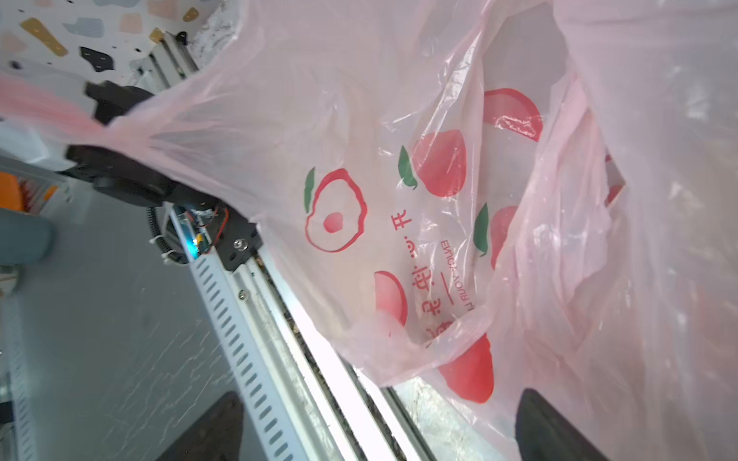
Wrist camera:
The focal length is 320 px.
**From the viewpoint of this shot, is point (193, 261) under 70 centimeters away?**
yes

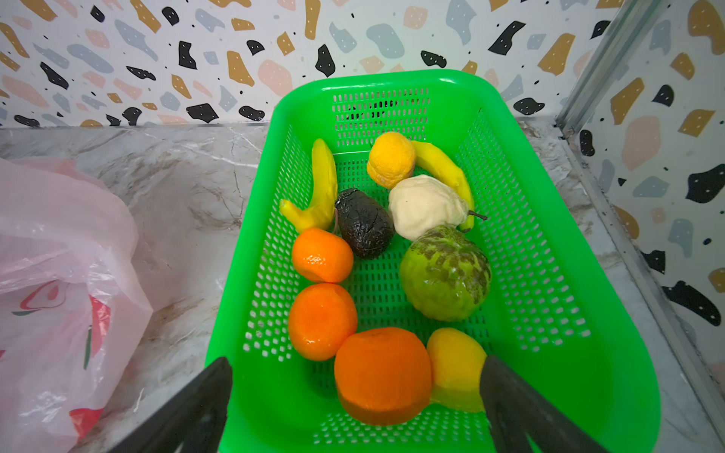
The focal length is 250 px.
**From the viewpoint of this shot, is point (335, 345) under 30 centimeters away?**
yes

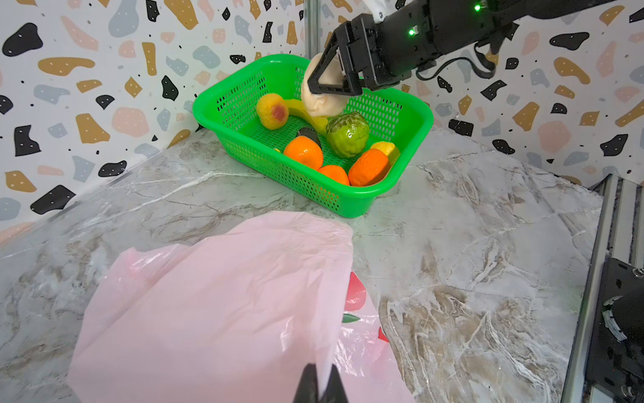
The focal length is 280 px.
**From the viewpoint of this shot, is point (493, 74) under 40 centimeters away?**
no

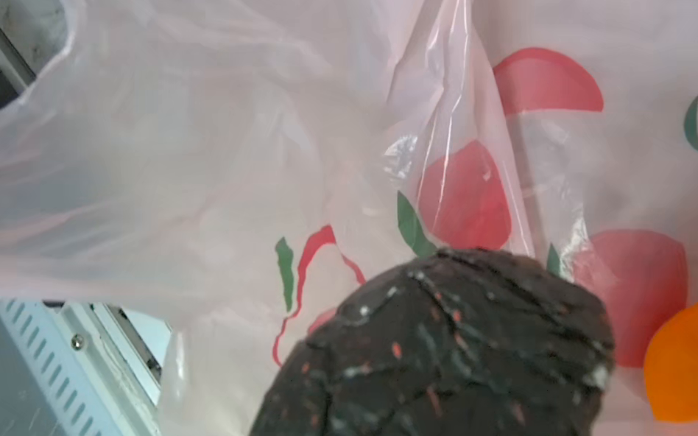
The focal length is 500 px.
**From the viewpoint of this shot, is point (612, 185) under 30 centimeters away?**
yes

